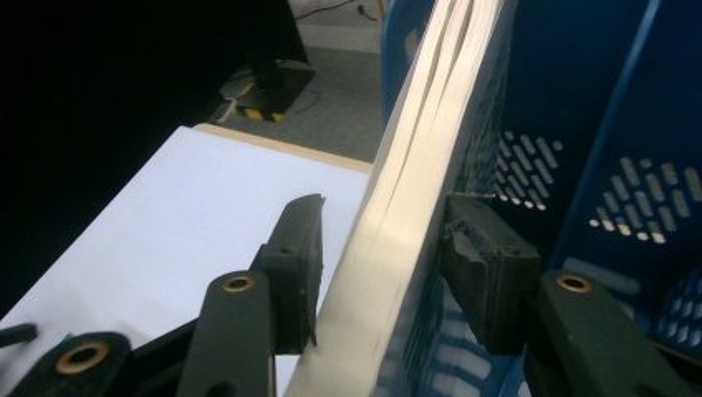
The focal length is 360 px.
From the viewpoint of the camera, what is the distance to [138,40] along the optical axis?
1.215m

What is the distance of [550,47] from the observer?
7.60 inches

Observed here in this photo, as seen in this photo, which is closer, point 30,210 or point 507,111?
point 507,111

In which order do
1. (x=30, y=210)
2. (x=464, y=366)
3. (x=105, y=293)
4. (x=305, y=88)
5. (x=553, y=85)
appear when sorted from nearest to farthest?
(x=553, y=85), (x=464, y=366), (x=105, y=293), (x=30, y=210), (x=305, y=88)

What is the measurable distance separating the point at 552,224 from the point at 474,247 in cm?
27.4

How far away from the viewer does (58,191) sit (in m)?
1.056

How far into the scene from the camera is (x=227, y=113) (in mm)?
1702

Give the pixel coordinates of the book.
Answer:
(421, 149)

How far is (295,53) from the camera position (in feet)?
4.900

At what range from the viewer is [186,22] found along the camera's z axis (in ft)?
4.481

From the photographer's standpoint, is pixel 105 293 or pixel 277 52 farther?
pixel 277 52

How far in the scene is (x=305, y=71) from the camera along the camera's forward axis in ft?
5.619

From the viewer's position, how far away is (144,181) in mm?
564

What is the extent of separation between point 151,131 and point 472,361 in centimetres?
139.6

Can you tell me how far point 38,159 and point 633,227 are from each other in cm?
131.2

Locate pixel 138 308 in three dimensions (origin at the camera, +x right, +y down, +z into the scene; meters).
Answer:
(-0.255, 0.132, 0.430)

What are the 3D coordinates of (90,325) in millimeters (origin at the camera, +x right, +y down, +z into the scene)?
(-317, 154, 435)

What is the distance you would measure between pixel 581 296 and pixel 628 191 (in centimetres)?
23.3
